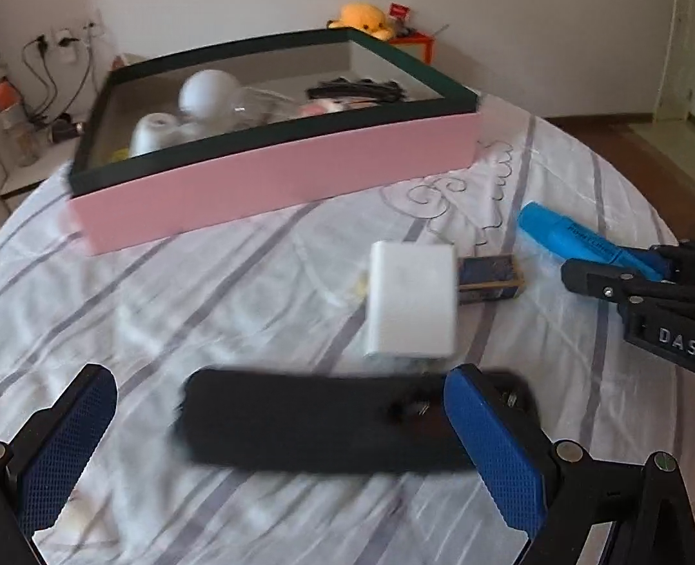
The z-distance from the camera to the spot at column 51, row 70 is 85.3 cm.
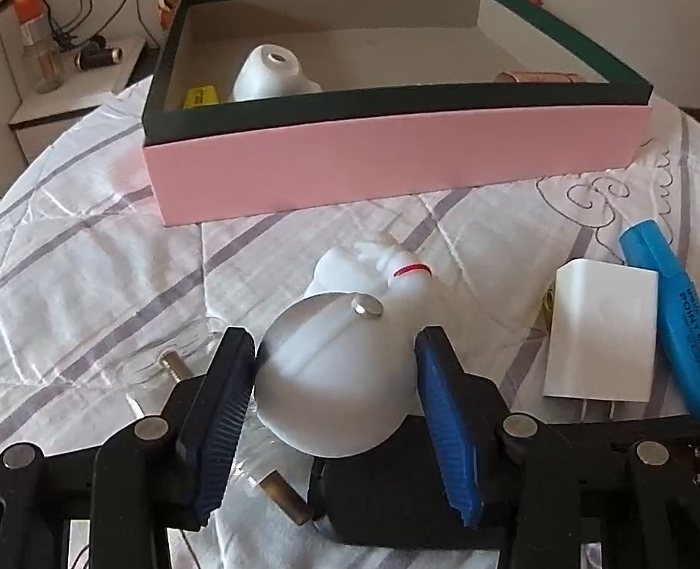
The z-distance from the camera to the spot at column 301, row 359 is 10.6 cm.
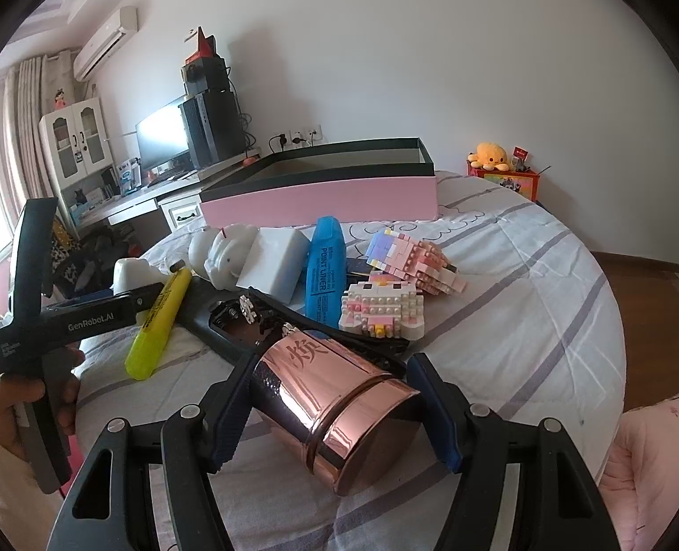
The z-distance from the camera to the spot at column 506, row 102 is 92.9 cm.
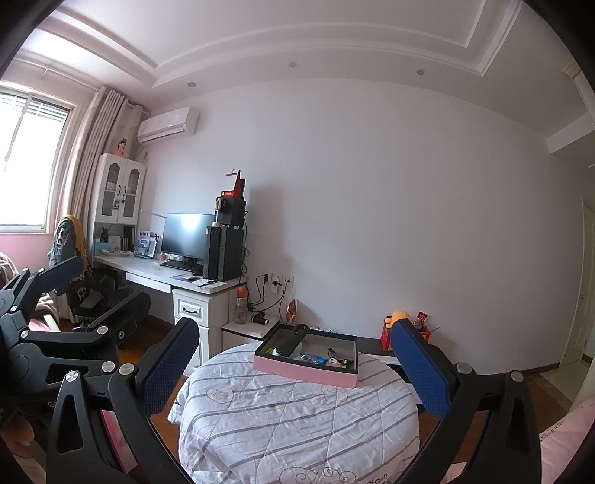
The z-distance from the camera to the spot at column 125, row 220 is 195.5 cm.
